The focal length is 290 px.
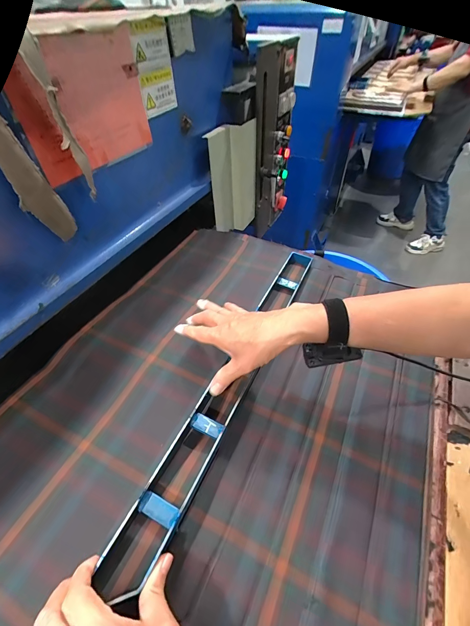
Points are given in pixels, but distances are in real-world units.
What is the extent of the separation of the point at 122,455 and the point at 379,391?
0.371m

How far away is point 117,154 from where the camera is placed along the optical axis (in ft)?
1.534

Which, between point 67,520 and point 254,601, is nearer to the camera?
point 254,601

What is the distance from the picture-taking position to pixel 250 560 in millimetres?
308

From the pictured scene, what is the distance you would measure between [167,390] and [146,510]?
6.07 inches

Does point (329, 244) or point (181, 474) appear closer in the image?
point (181, 474)

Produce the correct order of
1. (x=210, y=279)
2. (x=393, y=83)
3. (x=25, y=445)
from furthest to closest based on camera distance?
1. (x=393, y=83)
2. (x=210, y=279)
3. (x=25, y=445)

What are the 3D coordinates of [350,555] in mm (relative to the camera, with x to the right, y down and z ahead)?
(122, 256, 311)

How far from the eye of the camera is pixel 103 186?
18.27 inches

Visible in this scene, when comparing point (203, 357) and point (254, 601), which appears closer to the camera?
point (254, 601)

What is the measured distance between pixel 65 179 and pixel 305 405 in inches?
18.03

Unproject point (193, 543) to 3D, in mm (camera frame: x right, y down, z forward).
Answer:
(-45, 247, 315)

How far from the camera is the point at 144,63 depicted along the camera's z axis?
0.456m

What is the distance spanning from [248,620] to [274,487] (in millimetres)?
116

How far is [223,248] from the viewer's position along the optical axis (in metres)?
0.670

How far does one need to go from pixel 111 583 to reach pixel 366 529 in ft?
0.874

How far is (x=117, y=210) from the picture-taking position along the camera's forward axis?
0.500 metres

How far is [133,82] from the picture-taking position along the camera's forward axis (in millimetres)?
449

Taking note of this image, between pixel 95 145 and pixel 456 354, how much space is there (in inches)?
21.10

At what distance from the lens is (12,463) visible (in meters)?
0.375

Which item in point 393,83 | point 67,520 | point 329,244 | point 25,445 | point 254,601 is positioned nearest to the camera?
point 254,601

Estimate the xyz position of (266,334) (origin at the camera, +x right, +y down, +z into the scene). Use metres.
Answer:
(0.036, 0.024, 0.334)

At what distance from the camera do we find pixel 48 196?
0.371 meters
